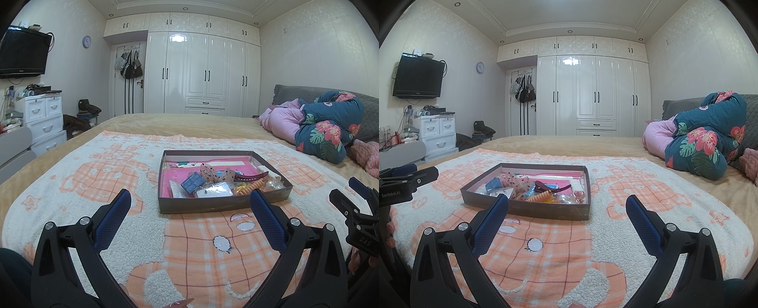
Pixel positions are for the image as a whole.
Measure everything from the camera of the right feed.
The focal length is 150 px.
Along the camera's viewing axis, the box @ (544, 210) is 26 cm out.
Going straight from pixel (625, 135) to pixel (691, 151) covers 243 cm.
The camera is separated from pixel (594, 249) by 18 cm.
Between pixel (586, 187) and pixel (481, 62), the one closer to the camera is pixel (586, 187).
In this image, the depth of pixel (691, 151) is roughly 44 cm.
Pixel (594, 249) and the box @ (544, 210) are 12 cm apart.
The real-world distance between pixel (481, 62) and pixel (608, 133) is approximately 293 cm.
